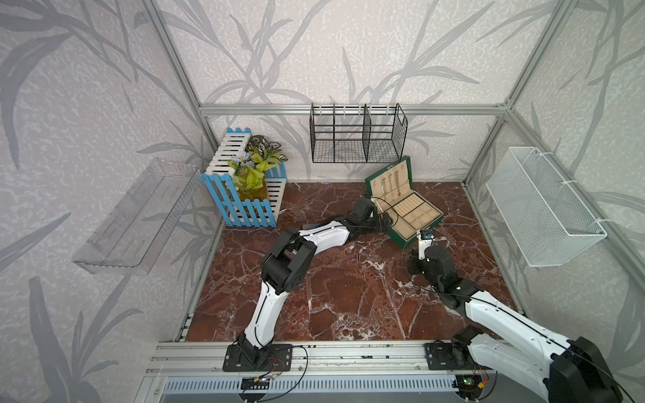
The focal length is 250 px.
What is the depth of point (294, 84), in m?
0.908
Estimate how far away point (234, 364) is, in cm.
73.6
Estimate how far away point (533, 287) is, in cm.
87.8
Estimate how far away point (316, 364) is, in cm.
73.9
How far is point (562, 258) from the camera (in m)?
0.695
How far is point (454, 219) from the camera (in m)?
1.088
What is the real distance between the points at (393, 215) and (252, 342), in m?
0.684
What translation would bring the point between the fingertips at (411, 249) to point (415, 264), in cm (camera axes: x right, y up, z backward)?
-1.5, -2.9, 9.9
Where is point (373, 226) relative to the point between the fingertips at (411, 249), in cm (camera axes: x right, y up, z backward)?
-12.9, 7.7, -2.2
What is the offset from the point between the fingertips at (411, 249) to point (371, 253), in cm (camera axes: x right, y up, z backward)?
-12.4, -3.8, -12.4
